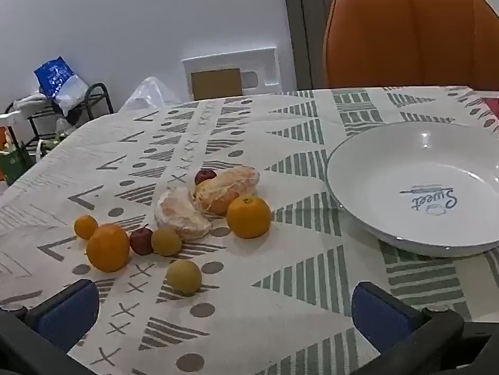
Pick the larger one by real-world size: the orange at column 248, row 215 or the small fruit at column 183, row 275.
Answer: The orange
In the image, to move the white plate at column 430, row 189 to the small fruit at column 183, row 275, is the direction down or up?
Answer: Down
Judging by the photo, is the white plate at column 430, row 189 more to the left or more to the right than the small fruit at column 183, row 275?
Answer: Right
